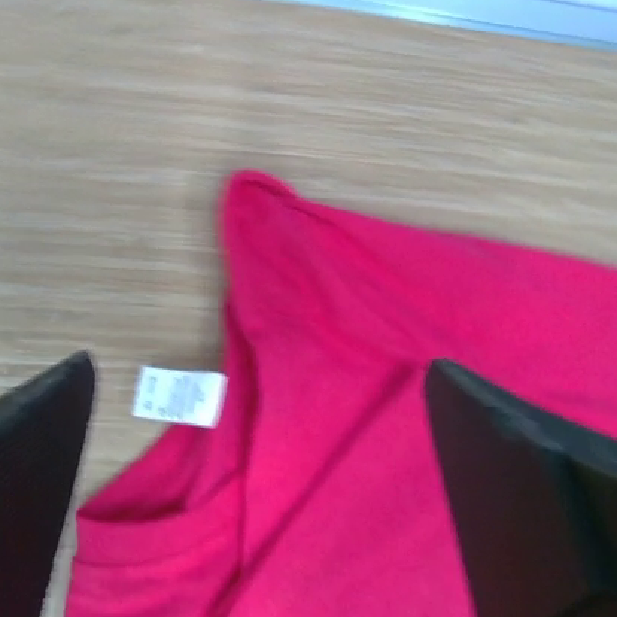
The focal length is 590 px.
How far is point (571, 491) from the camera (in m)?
0.080
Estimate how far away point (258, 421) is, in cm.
29.2
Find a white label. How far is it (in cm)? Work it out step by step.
Location: (169, 397)
Endpoints: (137, 389), (222, 401)
Span in pixels = √((222 - 137)² + (401 - 389)²) = 86 px
Physical span ≈ 4.3 cm
Depth = focal length · physical span / span in pixels = 590 · 4.3 / 86 = 29.5 cm
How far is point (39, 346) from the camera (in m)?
0.286
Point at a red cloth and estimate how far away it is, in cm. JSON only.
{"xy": [288, 528], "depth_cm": 28.9}
